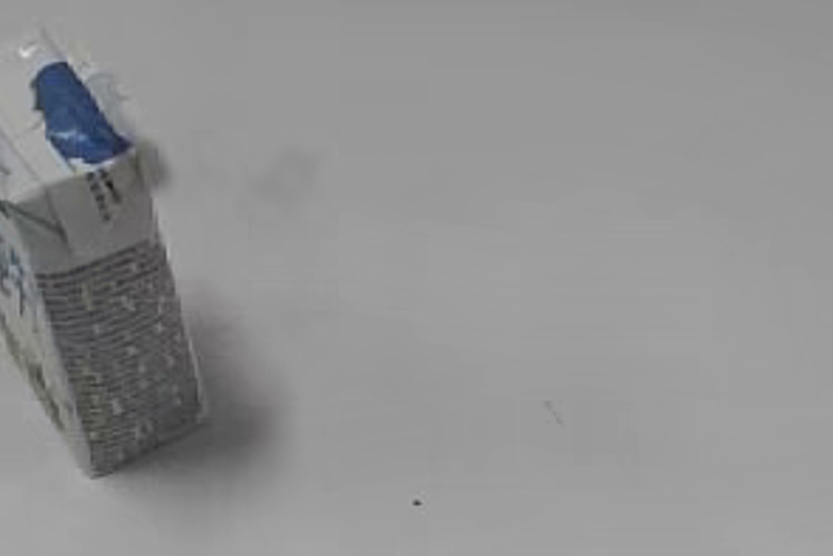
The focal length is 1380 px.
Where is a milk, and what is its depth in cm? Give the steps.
Location: (72, 255)
Edges: (10, 47), (141, 456)
Span in the image = sqrt((141 - 10)^2 + (456 - 47)^2) = 429 px
Physical span: about 11.5 cm
Distance = focal length * physical span / span in the image = 1380 * 11.5 / 429 = 37.0 cm
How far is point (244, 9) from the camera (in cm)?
54.7
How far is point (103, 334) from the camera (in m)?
0.365
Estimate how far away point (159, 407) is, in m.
0.398
